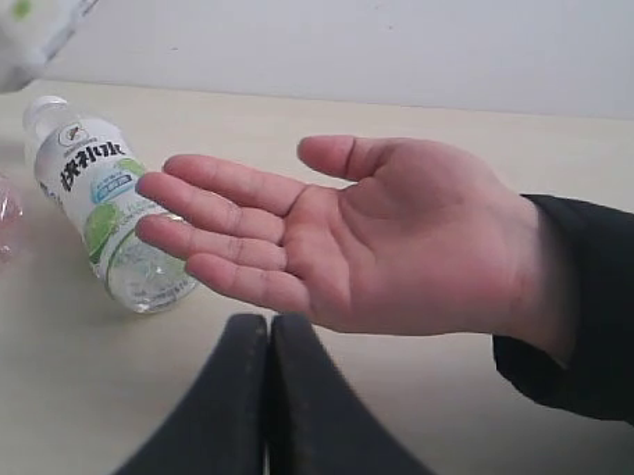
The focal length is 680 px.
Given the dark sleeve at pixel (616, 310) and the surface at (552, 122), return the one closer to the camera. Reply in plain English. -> Checking the dark sleeve at pixel (616, 310) against the surface at (552, 122), the one with less depth is the dark sleeve at pixel (616, 310).
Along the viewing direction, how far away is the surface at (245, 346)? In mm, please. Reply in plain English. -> From the lens, the surface at (245, 346) is about 102 mm away.
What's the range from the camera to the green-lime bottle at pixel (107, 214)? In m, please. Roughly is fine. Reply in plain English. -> The green-lime bottle at pixel (107, 214) lies at roughly 0.38 m from the camera.
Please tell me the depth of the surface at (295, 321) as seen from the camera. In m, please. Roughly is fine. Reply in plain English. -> The z-distance from the camera to the surface at (295, 321) is 0.11 m.
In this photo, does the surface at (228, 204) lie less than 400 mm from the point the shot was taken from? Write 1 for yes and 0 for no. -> 1
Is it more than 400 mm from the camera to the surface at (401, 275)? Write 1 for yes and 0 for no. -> 0
